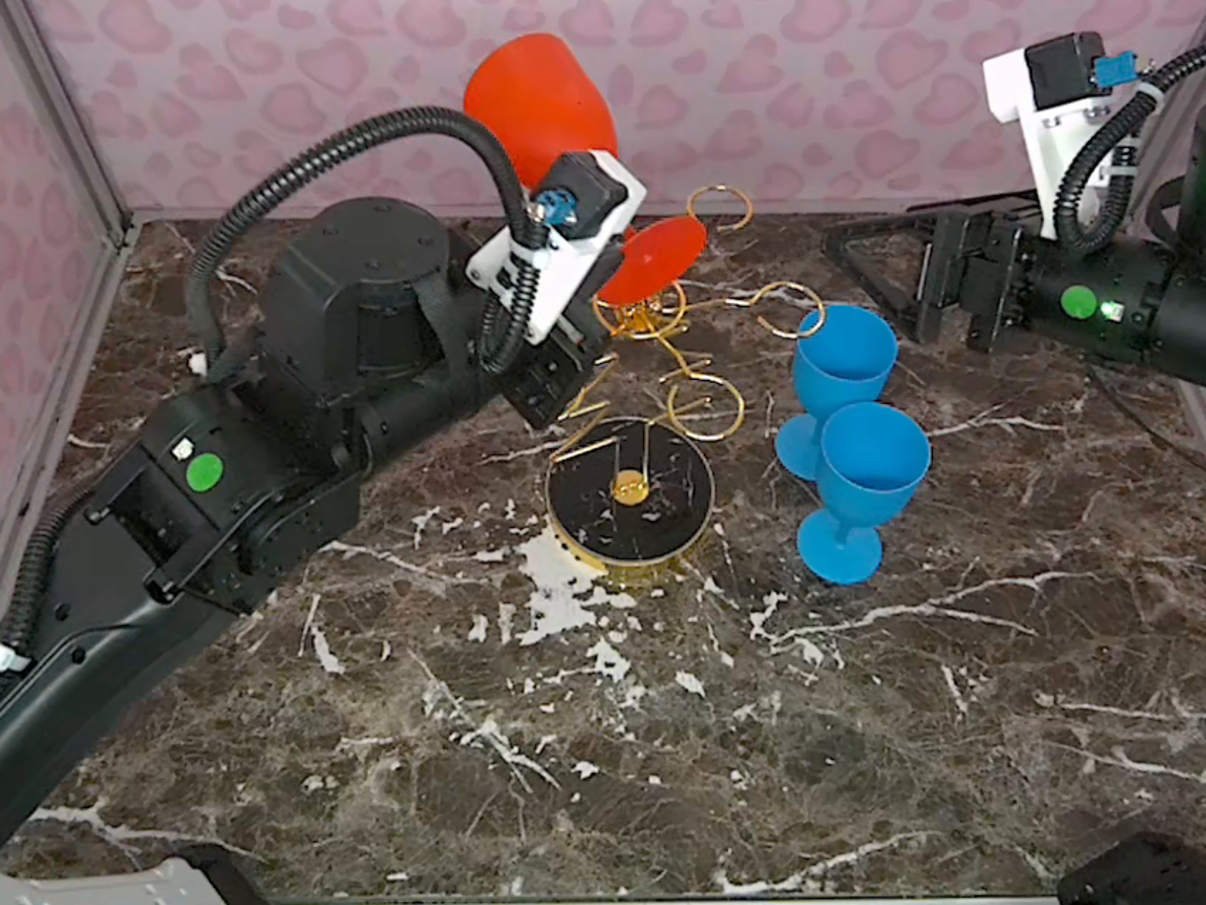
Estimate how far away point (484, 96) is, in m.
0.685
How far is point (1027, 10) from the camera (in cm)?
107.1
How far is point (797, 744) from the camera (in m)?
0.850
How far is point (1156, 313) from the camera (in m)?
0.462
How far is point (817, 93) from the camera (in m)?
1.154
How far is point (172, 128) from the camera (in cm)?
117.8
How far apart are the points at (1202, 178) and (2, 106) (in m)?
1.038
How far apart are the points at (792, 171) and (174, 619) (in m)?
0.968
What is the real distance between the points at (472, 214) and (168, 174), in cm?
35.3
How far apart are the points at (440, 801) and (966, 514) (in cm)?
53.0
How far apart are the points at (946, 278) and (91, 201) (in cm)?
101.9
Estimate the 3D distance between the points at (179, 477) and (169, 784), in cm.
54.2
